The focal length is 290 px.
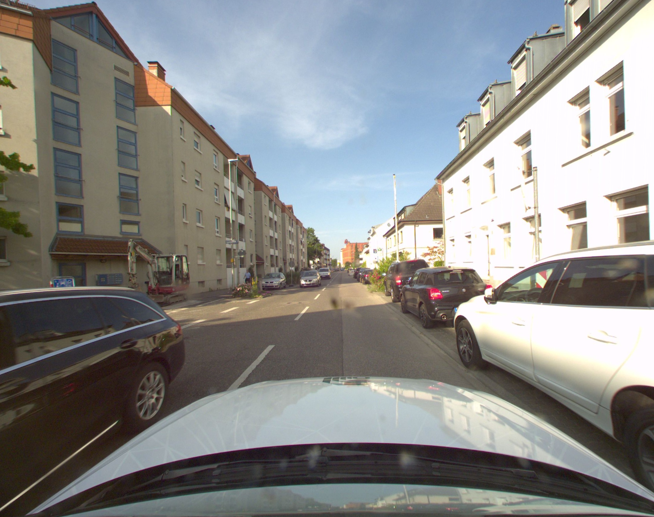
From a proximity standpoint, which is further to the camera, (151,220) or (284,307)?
(151,220)

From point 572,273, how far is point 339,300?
11.5 metres

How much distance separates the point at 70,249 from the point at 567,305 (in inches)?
777

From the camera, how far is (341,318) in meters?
8.67

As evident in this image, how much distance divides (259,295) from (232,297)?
153 centimetres

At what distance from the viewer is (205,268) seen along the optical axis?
22.6 metres

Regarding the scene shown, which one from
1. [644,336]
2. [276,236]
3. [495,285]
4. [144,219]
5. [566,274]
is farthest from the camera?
[276,236]

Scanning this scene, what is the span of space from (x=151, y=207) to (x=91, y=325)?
59.7 feet

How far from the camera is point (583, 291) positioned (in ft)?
7.18

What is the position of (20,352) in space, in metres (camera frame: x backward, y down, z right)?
(-2.19, 0.67, -2.20)

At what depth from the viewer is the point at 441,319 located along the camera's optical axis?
21.7 feet

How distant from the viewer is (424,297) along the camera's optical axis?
677cm

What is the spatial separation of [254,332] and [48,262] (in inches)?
532

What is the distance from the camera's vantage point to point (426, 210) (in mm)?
35864

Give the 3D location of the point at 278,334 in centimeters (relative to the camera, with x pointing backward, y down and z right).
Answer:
(-680, 176, -113)

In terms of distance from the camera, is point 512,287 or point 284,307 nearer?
point 512,287

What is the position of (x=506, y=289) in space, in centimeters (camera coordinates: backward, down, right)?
(-330, 36, 213)

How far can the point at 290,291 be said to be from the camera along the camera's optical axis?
21.2m

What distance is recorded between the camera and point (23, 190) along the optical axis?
13505mm

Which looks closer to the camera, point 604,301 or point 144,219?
point 604,301

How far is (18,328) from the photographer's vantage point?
2799 millimetres

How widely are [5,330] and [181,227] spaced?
18.7 m

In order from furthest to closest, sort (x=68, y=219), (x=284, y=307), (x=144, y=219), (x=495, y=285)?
(x=144, y=219) → (x=68, y=219) → (x=284, y=307) → (x=495, y=285)
